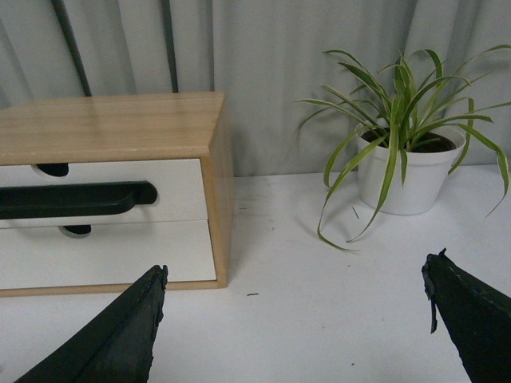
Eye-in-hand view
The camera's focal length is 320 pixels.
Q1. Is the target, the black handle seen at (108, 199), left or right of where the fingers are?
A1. Left.

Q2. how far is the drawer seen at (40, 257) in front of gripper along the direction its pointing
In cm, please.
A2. 22.9 cm.

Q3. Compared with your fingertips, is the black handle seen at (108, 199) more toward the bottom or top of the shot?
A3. Top.

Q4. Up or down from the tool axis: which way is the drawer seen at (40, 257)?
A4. Down.

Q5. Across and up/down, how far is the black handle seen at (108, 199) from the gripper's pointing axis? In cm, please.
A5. Left 15.9 cm and down 9.6 cm.

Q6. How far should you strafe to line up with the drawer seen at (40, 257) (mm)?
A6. Left 282 mm.

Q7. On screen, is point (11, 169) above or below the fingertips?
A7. Above.

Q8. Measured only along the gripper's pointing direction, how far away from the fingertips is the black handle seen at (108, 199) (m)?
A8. 0.203 m.

